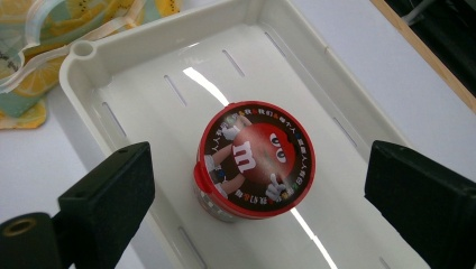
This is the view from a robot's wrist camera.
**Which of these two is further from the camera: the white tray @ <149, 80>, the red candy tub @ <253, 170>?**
the white tray

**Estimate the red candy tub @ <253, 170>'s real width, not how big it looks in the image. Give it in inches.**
2.5 in

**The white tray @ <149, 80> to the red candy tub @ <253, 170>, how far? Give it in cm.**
13.8 cm

